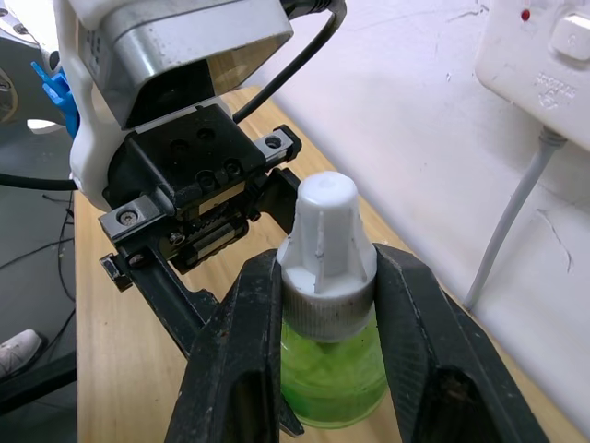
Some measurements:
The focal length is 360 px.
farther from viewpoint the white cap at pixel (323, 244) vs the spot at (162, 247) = The spot at (162, 247)
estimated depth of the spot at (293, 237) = 86 mm
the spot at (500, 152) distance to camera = 215 mm
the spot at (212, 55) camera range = 79 mm
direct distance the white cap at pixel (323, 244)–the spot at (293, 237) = 9 mm
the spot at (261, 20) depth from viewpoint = 82 mm
